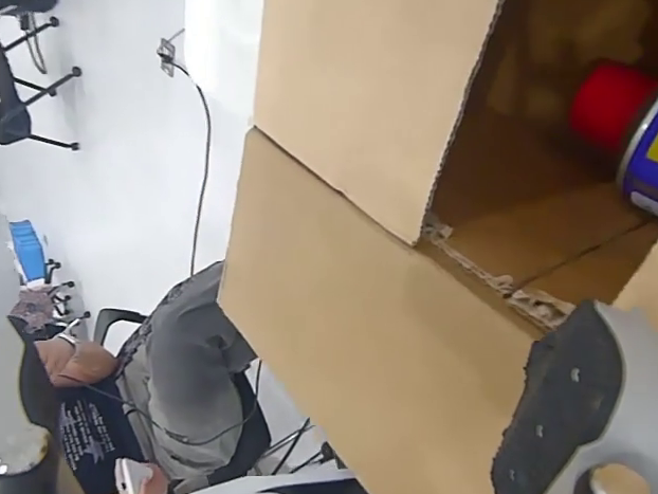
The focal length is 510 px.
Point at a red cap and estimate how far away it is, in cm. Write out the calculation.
Location: (613, 95)
Edge pixels: (587, 140), (633, 68)
Apparent size = sqrt((633 - 587)**2 + (140 - 68)**2) = 85 px
Real size ~ 3.5 cm
Distance = focal length * real size / apparent size = 510 * 3.5 / 85 = 21.0 cm
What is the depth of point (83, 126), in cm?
304.0
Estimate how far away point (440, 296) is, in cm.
17.9
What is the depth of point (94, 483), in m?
1.042
